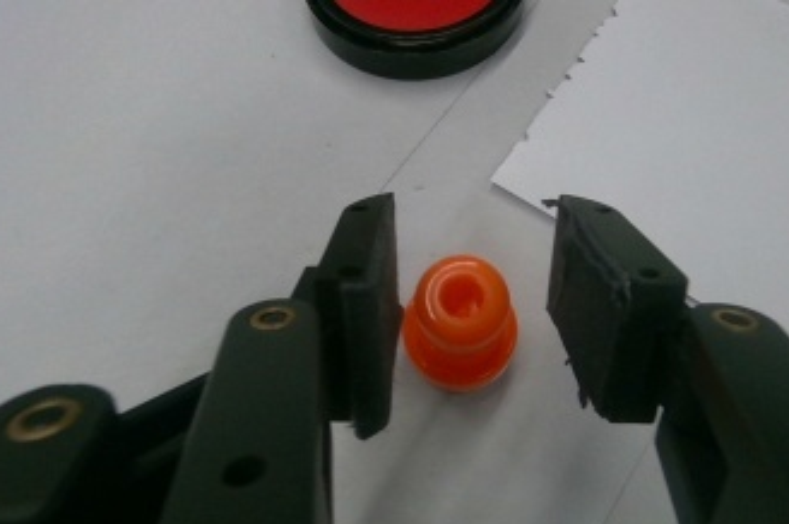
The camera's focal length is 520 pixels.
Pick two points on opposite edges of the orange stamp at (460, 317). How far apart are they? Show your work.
Physical span ≈ 2.8 cm
Edge pixels: (460, 255), (460, 390)
Span in the image = 390 - 255 = 135 px
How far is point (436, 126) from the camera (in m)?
0.15
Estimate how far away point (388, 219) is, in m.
0.10
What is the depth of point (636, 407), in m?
0.08
